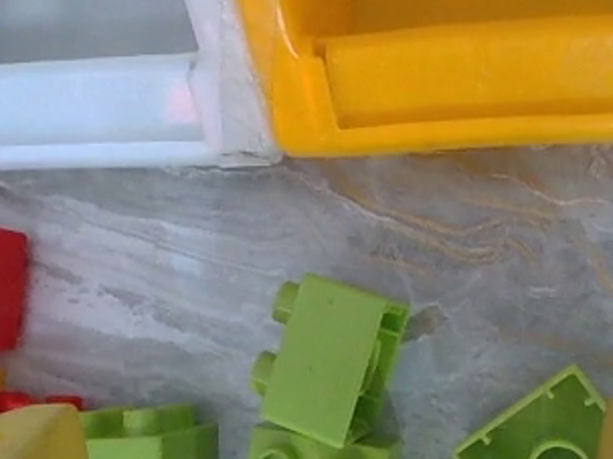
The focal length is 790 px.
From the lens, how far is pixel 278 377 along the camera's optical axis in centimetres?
17.0

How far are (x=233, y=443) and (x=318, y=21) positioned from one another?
10.6 centimetres

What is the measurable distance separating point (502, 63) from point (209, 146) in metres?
0.068

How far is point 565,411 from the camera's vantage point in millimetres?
164

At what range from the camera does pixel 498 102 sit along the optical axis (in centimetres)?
15.8

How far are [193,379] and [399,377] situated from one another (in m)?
0.054

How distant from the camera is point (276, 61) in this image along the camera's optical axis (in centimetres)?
15.9

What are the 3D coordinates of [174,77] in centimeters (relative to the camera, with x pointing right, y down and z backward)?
(-2.9, -3.4, -17.3)

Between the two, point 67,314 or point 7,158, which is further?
point 67,314

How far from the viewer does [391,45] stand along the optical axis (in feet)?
0.510

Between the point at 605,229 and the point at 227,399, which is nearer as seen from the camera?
the point at 605,229

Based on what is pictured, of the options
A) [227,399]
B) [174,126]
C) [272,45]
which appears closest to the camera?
[272,45]

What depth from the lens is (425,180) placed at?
0.198 meters

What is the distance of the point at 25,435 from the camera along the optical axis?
85 millimetres

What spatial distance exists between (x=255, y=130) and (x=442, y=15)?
6.2cm

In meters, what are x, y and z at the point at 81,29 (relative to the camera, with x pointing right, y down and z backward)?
(-0.066, -0.059, -0.231)

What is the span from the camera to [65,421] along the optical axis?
92 millimetres

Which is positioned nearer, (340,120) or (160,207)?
(340,120)

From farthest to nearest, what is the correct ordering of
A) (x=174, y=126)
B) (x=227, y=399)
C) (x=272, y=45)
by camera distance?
(x=227, y=399) > (x=174, y=126) > (x=272, y=45)

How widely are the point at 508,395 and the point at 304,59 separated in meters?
0.091

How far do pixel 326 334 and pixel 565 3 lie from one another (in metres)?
0.101

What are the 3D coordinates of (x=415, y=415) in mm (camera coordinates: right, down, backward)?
(26, 44, -192)

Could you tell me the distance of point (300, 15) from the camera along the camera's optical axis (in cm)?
15.7
